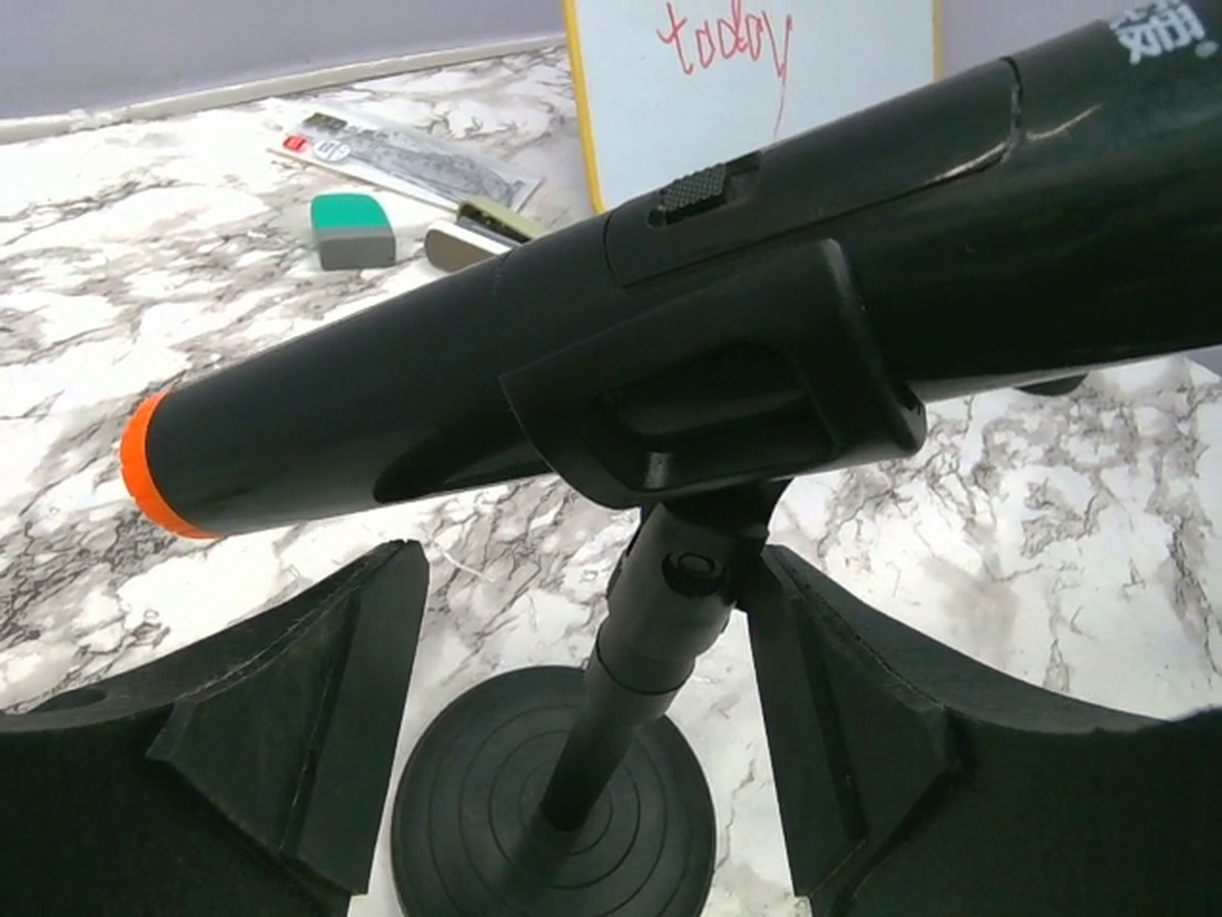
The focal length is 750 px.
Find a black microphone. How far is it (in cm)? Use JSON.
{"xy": [1003, 228], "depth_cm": 7.4}
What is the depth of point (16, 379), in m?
0.338
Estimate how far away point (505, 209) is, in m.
0.468
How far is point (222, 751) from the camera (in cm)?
7.3
